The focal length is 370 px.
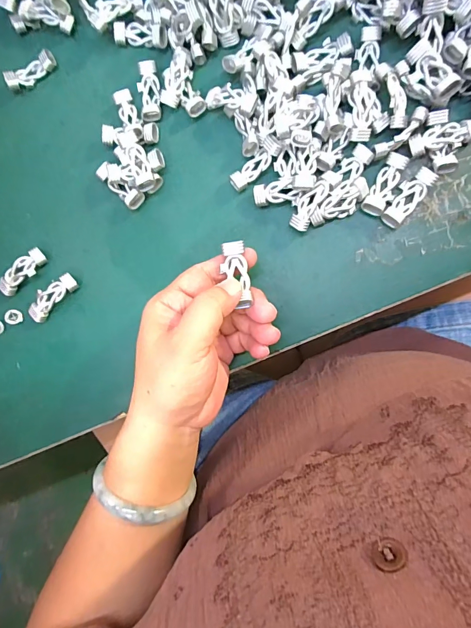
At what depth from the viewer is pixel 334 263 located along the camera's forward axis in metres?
0.27

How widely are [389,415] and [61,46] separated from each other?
385 millimetres

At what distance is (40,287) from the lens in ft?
0.99

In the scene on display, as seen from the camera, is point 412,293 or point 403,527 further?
point 412,293

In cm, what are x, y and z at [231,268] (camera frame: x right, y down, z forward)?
(-0.3, -3.0, 24.4)

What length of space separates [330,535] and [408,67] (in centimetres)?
29.5

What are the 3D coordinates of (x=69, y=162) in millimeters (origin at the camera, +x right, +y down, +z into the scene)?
(-138, -127, 308)

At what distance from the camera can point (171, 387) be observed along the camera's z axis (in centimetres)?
20.8

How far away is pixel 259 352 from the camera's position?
241mm

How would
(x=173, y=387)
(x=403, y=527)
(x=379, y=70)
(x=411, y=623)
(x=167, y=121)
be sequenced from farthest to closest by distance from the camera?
(x=167, y=121), (x=379, y=70), (x=173, y=387), (x=403, y=527), (x=411, y=623)

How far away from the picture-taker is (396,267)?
0.27 meters

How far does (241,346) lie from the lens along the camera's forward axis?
0.852 ft

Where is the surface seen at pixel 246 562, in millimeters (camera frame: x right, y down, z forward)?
(5, 107, 159)

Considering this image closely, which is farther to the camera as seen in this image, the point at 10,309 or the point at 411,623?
the point at 10,309

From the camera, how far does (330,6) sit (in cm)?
26.5

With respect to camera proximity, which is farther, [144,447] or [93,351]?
[93,351]

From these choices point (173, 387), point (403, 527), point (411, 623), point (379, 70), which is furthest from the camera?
point (379, 70)

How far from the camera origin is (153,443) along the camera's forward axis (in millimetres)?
220

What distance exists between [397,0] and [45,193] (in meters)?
0.30

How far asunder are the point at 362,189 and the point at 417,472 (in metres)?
0.19

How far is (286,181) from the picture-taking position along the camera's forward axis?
0.27 metres

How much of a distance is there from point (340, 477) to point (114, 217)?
0.811 feet

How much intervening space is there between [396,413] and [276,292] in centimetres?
11.7
